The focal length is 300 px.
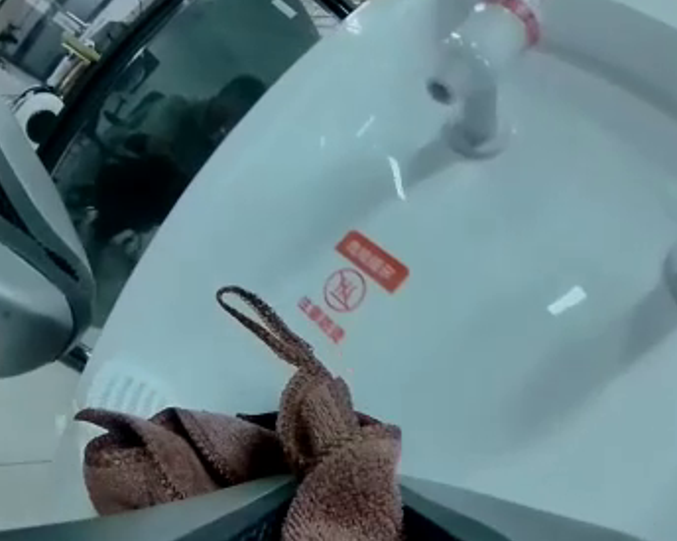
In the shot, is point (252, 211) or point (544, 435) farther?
point (252, 211)

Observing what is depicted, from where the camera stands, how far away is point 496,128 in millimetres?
114

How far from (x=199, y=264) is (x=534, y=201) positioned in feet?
0.486

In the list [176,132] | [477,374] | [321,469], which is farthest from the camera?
[176,132]

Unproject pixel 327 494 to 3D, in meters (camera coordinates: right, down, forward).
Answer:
(-0.003, 0.054, 0.060)

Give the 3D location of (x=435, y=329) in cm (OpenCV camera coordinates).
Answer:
(3.5, 2.0, 10.1)

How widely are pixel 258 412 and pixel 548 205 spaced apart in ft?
0.471

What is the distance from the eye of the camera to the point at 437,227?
0.114 meters

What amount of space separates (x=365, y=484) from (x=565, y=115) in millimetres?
162

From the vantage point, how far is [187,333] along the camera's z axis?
0.142m

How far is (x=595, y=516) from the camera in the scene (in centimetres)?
5.7

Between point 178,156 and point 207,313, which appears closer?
point 207,313

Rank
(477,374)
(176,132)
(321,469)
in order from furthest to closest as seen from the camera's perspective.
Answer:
(176,132), (477,374), (321,469)

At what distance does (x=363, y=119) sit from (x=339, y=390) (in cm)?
12.7

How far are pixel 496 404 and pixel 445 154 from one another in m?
0.102

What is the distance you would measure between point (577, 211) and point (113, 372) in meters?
0.216

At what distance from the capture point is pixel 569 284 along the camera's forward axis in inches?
3.48

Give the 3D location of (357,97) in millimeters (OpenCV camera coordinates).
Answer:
(9, -87, 142)

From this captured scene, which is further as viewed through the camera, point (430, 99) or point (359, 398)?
point (430, 99)

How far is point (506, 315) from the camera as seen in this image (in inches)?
3.68

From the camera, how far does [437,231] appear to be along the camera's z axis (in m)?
0.114

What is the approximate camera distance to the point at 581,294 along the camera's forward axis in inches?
3.37

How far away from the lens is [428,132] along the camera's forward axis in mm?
131
